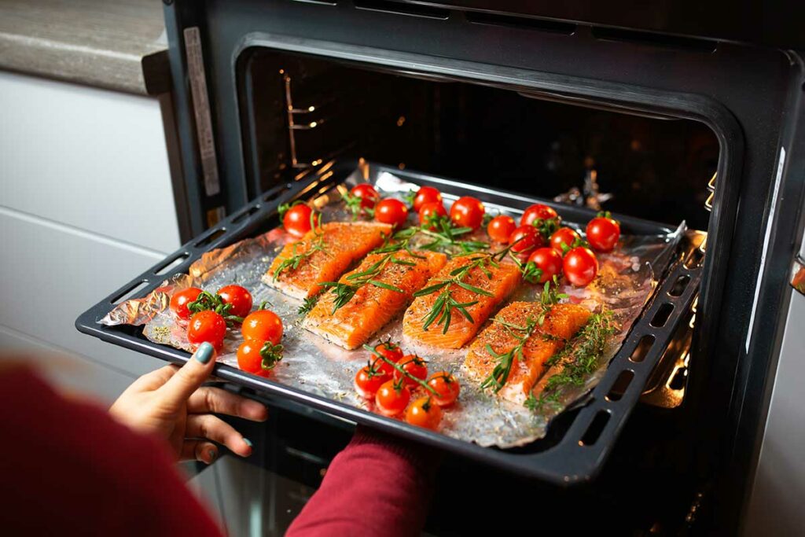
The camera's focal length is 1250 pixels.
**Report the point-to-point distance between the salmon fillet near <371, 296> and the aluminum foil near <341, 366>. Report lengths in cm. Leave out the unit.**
7.1

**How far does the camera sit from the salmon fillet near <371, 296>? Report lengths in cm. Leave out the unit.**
97.9

